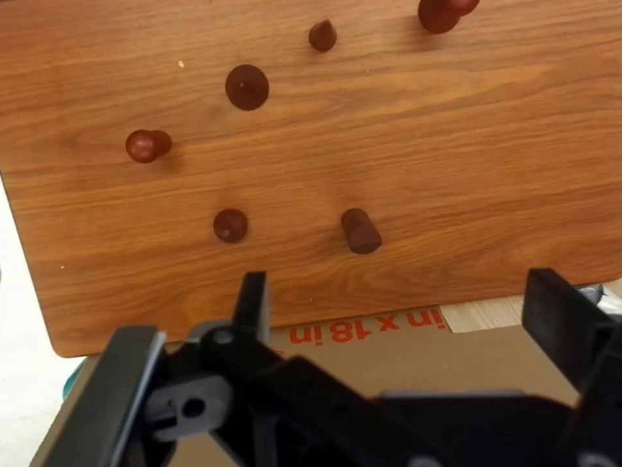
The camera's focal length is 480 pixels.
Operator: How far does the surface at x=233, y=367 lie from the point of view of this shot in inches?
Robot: 4.0 in
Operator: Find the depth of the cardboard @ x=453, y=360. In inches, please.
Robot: 17.1 in
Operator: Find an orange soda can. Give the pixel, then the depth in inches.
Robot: not found
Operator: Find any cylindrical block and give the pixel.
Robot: x=361, y=231
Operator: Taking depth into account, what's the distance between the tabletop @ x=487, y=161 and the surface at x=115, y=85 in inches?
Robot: 14.0 in
